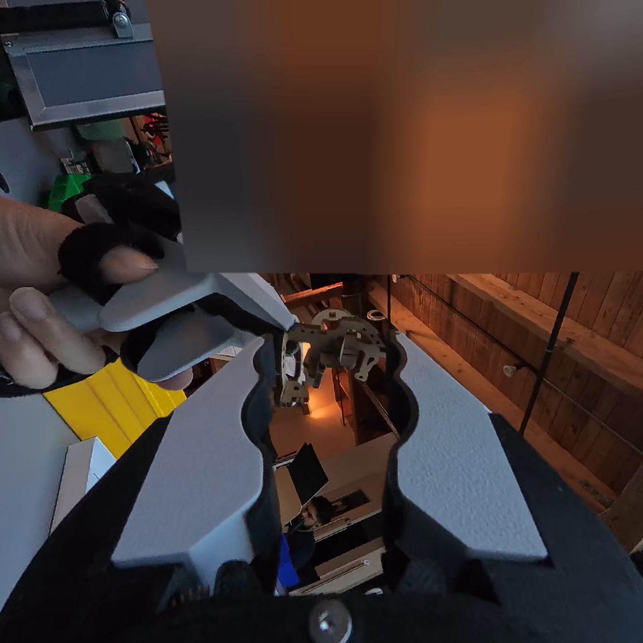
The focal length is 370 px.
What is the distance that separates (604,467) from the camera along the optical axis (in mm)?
2818

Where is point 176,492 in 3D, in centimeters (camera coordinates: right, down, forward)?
(-2.9, 3.5, 7.0)

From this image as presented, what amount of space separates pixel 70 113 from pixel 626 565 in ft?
2.232

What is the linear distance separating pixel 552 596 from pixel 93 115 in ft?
2.188

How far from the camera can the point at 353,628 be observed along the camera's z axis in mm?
45

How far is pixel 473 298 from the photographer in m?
3.942

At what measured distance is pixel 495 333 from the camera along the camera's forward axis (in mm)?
3732

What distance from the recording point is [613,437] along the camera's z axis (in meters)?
2.697

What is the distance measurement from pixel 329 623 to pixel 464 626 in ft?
0.061

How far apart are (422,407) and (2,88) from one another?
1.007 metres

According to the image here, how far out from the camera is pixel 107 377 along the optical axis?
0.447 meters

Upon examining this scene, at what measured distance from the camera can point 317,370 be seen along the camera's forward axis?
0.495 feet

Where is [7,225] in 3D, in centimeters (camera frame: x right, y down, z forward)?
(-14.3, -4.1, 18.3)

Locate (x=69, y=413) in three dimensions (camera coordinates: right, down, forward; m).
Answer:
(-0.309, 0.120, 0.457)

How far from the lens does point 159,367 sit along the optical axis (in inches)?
6.98

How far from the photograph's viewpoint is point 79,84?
0.552m
